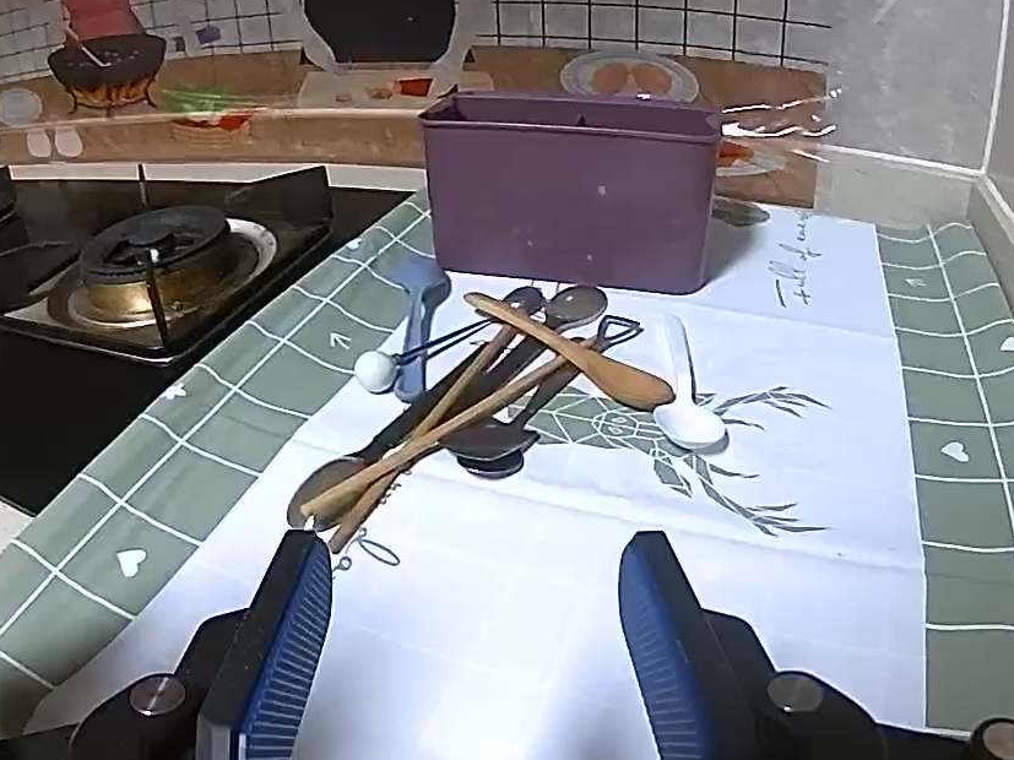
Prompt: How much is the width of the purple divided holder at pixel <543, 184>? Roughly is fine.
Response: 18 cm or so.

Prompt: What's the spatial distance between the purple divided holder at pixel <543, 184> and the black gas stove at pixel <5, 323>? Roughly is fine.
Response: Around 40 cm, point to point.

